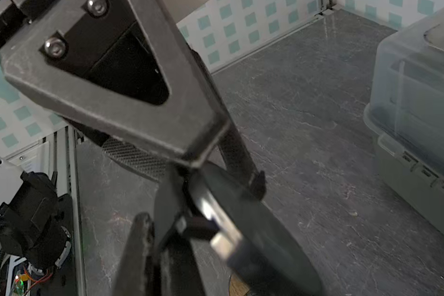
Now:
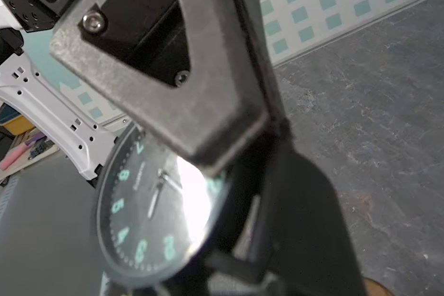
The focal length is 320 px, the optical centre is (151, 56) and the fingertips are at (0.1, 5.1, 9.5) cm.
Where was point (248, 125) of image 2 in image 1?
[220, 129]
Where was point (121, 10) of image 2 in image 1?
[81, 39]
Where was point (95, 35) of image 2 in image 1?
[56, 60]
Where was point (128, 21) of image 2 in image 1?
[86, 48]
